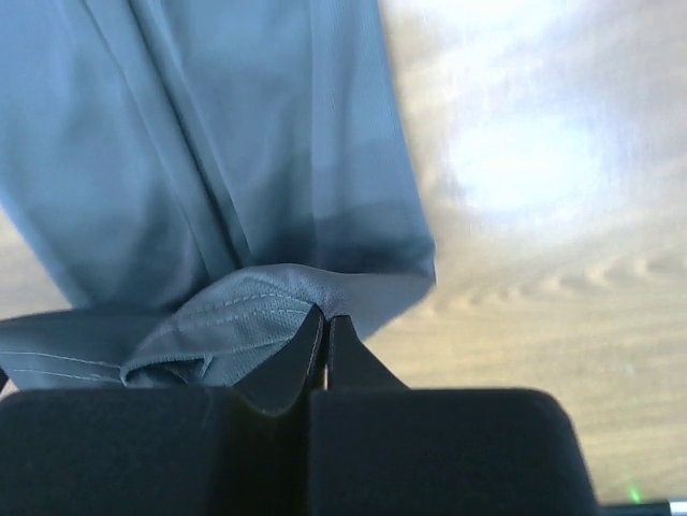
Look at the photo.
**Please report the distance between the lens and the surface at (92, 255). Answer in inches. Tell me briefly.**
The range from the camera to the surface at (92, 255) is 9 inches.

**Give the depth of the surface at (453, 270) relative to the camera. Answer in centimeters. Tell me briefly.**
The surface at (453, 270) has a depth from the camera of 22 centimeters.

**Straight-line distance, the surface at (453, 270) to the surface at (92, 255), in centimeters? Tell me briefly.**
Between the surface at (453, 270) and the surface at (92, 255), the distance is 20 centimeters.

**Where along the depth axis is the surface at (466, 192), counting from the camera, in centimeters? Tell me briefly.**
The range from the camera to the surface at (466, 192) is 20 centimeters.

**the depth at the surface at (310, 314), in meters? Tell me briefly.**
The distance between the lens and the surface at (310, 314) is 0.14 meters.

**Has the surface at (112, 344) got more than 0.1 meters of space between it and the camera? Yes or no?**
yes

